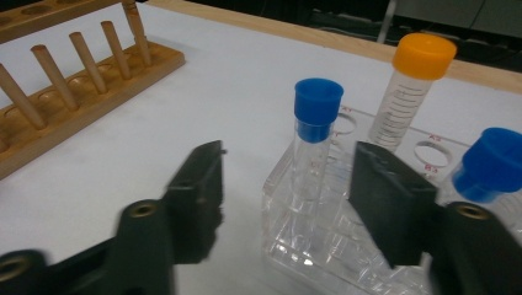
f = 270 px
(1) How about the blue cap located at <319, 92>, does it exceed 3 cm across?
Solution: no
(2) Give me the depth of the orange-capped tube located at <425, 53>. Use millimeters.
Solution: 102
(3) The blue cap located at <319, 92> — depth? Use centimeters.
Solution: 9.1
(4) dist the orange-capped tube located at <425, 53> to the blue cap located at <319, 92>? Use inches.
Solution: 1.9
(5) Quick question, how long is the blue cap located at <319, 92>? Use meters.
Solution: 0.023
